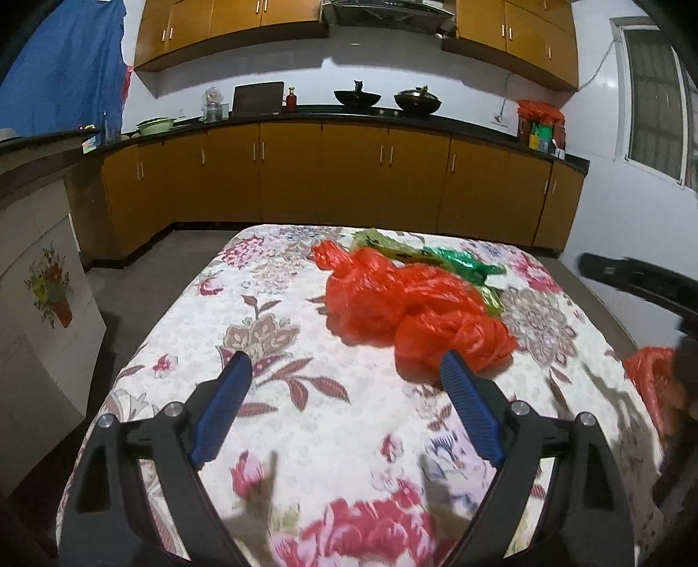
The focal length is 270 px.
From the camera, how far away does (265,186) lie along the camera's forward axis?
1522 millimetres

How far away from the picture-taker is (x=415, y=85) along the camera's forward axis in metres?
1.558

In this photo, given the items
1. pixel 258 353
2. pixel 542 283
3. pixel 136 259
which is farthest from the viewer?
pixel 136 259

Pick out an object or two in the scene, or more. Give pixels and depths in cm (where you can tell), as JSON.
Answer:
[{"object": "white cupboard", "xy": [39, 314]}, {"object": "flowered table", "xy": [306, 393], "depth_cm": 18.5}, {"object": "crumpled red plastic bag", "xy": [410, 305], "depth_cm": 21.9}]

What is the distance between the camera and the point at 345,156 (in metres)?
1.418

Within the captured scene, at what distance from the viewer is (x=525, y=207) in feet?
4.864

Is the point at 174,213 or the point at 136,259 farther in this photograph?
the point at 174,213

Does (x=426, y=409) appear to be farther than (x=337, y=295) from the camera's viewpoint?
No

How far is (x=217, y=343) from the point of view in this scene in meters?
0.217

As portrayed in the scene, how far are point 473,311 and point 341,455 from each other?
151 millimetres

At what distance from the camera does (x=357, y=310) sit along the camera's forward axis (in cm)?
21.6

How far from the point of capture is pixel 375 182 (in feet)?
4.895

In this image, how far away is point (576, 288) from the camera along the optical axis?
131.8 centimetres

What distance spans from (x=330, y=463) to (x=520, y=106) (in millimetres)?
2523

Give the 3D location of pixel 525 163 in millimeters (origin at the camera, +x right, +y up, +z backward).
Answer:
(1155, 783, -1321)

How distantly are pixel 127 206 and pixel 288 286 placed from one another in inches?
62.27

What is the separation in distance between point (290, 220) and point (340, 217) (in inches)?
12.42

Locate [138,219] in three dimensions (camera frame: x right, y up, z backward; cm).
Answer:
(-131.9, 41.1, -127.7)
